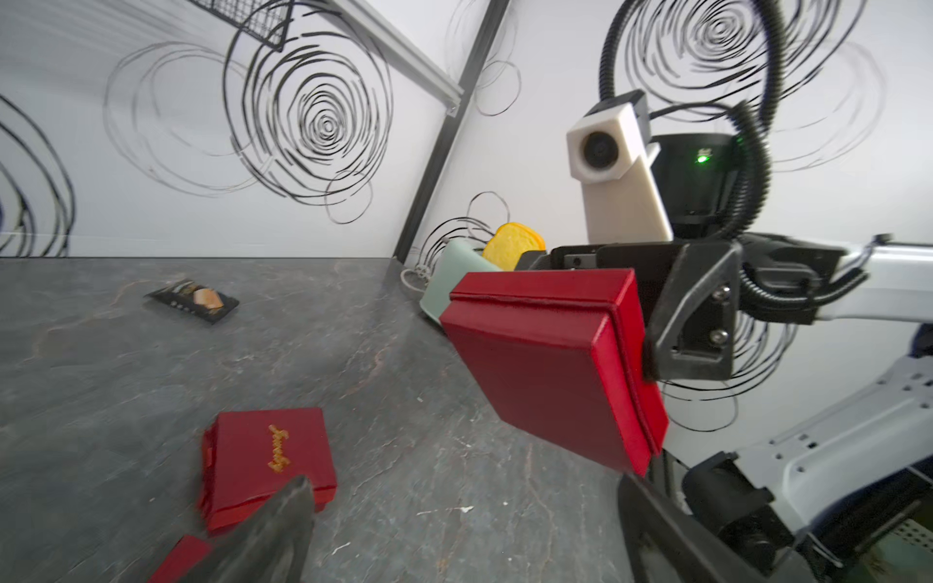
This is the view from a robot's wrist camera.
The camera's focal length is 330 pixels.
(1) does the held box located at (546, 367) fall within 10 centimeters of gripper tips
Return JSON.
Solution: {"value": true}
